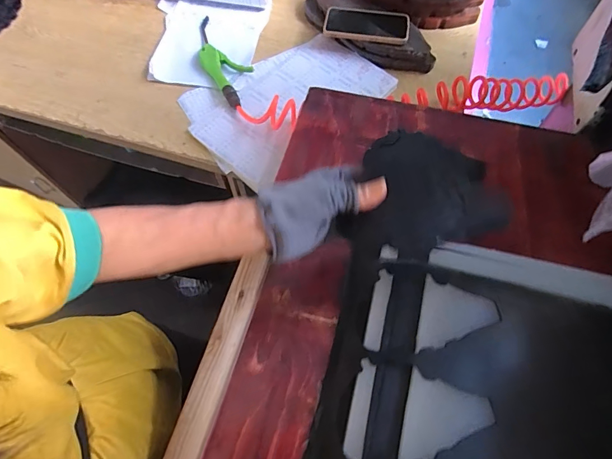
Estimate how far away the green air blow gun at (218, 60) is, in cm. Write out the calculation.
Edges: (205, 17), (236, 109)
Real size across the line of sight ≈ 18.8 cm
Size in pixels = √((236 - 205)² + (109 - 17)²) = 97 px
Focal length ≈ 380 px
Depth = focal length × real size / size in pixels = 380 × 18.8 / 97 = 73.6 cm
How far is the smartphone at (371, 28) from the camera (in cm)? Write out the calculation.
Edges: (324, 21), (409, 30)
Real size across the line of sight ≈ 16.6 cm
Size in pixels = √((409 - 324)² + (30 - 21)²) = 85 px
Depth = focal length × real size / size in pixels = 380 × 16.6 / 85 = 74.2 cm
